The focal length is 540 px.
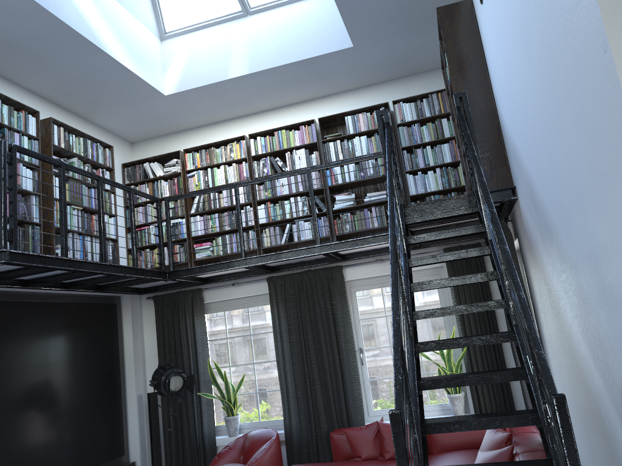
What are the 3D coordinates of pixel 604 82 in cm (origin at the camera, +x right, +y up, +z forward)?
(90, 39, 165)

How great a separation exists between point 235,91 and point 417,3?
2350 millimetres

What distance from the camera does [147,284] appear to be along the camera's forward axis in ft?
21.7

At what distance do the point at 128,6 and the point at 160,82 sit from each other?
0.84 m

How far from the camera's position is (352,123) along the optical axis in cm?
635

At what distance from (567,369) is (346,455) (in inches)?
118

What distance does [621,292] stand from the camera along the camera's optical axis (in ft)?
6.18

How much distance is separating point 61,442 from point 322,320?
2.94 metres

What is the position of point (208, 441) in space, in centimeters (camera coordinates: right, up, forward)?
(-120, -268, 626)

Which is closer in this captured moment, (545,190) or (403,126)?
(545,190)

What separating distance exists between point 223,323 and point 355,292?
5.71ft

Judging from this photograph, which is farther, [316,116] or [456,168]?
[316,116]

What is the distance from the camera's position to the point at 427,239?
3773 mm

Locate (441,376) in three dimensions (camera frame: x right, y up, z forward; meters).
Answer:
(0.68, -0.86, 2.79)

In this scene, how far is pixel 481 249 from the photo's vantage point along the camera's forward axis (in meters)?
3.48

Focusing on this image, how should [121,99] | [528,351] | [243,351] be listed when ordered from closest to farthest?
[528,351]
[121,99]
[243,351]

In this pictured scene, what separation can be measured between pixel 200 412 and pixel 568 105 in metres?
5.60

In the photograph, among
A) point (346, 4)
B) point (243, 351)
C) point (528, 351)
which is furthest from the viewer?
point (243, 351)

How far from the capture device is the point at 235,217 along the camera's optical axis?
6.54 metres

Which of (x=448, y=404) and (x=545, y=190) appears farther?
(x=448, y=404)

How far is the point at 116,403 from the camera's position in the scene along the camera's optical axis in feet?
20.6

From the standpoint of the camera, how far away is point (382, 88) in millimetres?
6605

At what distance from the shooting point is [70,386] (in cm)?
564
